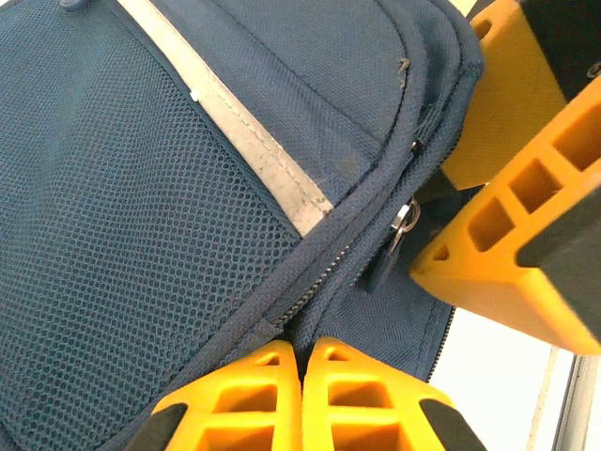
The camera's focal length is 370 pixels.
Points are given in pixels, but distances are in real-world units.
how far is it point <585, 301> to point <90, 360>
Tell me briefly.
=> That's roughly 11.0 centimetres.
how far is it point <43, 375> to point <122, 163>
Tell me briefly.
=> That's roughly 6.3 centimetres.
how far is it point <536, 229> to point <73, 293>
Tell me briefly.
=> That's roughly 11.3 centimetres.
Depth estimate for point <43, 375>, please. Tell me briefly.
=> It's about 9.5 centimetres away.
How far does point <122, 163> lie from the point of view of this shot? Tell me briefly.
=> Looks like 11.5 centimetres.
